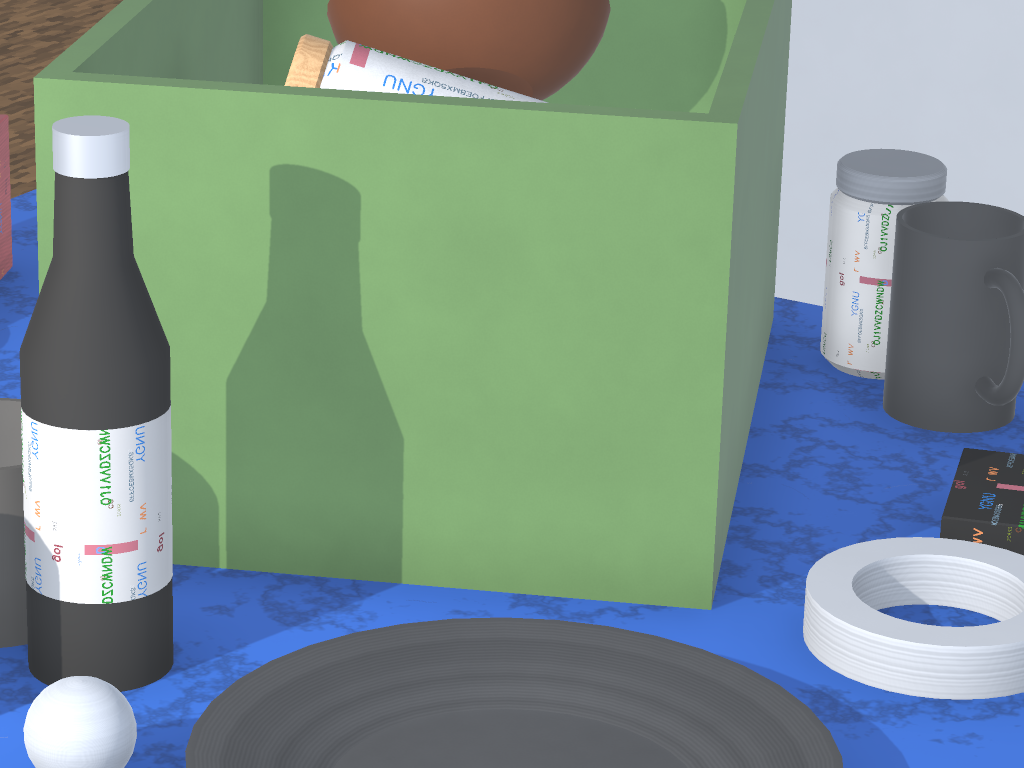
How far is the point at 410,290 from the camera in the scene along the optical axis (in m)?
1.34

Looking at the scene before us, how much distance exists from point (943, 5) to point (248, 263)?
2.159 feet

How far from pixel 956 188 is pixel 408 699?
74.5cm

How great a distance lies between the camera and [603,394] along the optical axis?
134.8 centimetres

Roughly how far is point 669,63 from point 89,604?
56.1 centimetres

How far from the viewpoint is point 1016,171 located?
6.152ft

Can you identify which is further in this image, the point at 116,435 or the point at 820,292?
the point at 820,292

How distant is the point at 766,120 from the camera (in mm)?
1520

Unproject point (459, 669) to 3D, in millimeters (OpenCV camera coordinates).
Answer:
(-21, 117, 1284)

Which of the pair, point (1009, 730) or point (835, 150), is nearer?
point (1009, 730)

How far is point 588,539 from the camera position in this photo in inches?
54.01

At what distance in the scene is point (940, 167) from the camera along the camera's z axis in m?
1.64

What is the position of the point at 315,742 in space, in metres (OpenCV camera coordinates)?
(-0.077, 0.140, 1.227)

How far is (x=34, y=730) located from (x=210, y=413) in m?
0.23

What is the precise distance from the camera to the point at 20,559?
1.31 metres

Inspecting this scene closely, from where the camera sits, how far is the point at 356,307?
1.35 meters

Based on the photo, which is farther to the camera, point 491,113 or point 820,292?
point 820,292
